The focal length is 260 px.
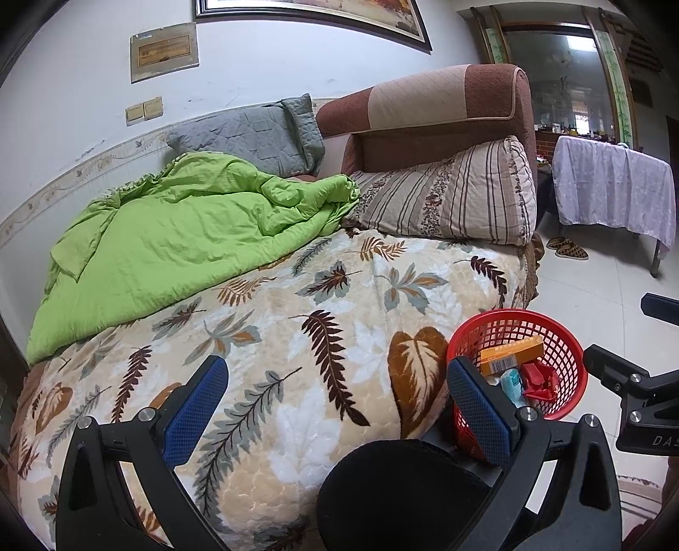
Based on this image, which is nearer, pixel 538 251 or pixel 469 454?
pixel 469 454

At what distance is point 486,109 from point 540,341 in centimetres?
64.5

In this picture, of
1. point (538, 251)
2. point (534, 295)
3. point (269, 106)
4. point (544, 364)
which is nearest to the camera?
point (544, 364)

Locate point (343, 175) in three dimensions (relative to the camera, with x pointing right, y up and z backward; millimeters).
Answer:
(19, 347, -799)

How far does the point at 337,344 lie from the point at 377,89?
99.0 centimetres

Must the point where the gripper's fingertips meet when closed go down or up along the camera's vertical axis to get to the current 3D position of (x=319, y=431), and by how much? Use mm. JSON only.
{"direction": "down", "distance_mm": 134}

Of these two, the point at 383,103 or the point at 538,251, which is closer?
the point at 538,251

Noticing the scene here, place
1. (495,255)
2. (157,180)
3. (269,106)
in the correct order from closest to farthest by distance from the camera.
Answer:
(495,255) < (157,180) < (269,106)

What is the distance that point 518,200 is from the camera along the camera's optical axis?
1.587 ft

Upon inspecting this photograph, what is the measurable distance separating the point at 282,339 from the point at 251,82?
3.969ft

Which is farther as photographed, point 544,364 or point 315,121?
point 315,121

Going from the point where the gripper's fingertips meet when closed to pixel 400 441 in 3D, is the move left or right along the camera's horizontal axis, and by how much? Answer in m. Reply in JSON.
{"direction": "right", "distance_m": 0.052}

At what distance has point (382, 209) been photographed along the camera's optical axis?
783 millimetres

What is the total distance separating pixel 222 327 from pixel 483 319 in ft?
1.529

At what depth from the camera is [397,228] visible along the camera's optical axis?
0.728 m

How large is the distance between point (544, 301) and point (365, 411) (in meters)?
1.129

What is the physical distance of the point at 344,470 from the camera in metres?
0.158

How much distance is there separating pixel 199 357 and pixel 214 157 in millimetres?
740

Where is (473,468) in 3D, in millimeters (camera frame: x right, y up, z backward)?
(215, -296, -292)

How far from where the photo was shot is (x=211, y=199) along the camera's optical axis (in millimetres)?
791

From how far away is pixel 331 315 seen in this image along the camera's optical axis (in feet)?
1.464

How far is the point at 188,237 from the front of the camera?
69.9 centimetres

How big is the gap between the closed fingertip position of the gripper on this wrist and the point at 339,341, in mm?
255

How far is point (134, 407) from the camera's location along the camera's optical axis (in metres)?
0.285

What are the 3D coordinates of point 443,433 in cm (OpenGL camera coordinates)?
(17.5, -25.1, -35.4)

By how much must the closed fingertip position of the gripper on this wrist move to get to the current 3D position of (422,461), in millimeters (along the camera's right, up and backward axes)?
(61, -94, -18)

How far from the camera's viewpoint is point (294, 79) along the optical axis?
104.1 centimetres
